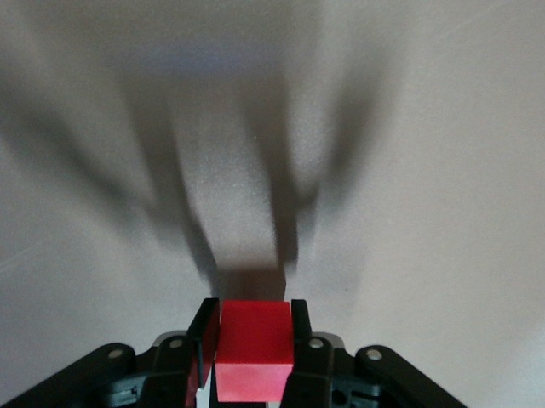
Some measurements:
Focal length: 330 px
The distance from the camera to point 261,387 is 149 millimeters.
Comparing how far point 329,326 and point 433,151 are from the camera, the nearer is point 433,151.
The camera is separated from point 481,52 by 106 millimeters.
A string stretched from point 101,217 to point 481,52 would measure 154 millimeters.
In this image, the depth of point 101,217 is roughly 139 millimeters.
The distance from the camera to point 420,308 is 191 millimeters.
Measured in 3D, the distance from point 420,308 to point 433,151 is 105 millimeters.
